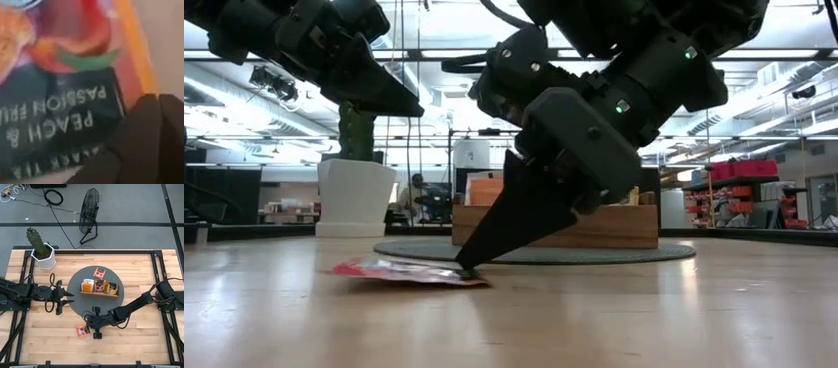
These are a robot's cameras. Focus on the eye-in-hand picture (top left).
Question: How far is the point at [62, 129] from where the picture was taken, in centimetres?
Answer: 10.9 centimetres

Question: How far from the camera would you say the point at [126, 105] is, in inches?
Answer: 4.3 inches

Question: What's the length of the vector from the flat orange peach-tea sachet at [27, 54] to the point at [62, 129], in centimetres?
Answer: 2.4 centimetres

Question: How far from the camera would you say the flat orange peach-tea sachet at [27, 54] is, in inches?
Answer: 4.6 inches

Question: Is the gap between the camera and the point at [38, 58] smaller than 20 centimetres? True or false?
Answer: true

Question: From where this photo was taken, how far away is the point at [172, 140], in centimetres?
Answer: 8.4 centimetres

